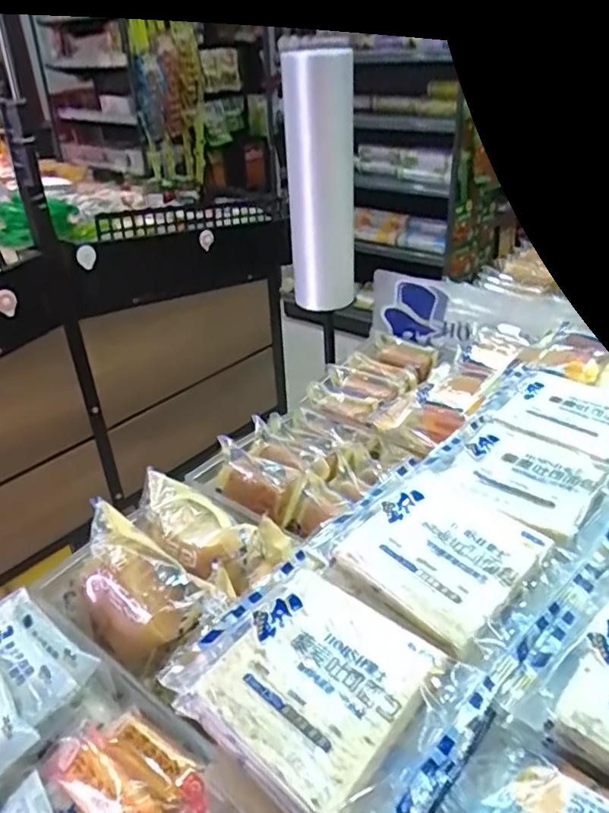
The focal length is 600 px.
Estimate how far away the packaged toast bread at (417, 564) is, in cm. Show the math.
Edge pixels: (347, 512), (531, 624)
Real span ≈ 13.7 cm
Span in pixels = √((531 − 347)² + (624 − 512)²) = 215 px
Distance = focal length × real span ÷ span in pixels = 600 × 13.7 ÷ 215 = 38.2 cm
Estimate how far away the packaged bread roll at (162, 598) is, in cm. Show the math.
Edge pixels: (94, 502), (224, 604)
Real span ≈ 15.7 cm
Span in pixels = √((224 − 94)² + (604 − 502)²) = 165 px
Distance = focal length × real span ÷ span in pixels = 600 × 15.7 ÷ 165 = 57.1 cm
